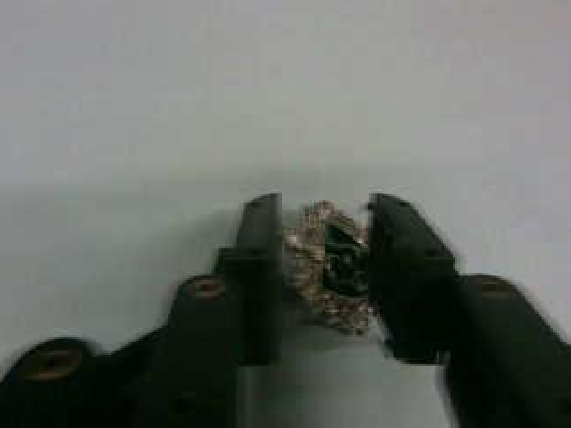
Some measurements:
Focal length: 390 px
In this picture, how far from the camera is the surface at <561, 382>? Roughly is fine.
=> The camera is 0.05 metres from the surface at <561, 382>.
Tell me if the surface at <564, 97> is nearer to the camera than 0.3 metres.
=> Yes.
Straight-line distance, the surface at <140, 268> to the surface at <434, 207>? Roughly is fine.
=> That's roughly 0.10 metres.
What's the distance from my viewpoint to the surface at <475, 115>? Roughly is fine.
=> It's roughly 0.16 metres from the lens.
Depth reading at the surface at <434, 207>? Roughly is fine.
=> Depth: 0.14 metres.
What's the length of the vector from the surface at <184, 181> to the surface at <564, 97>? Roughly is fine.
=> Straight line: 0.17 metres.
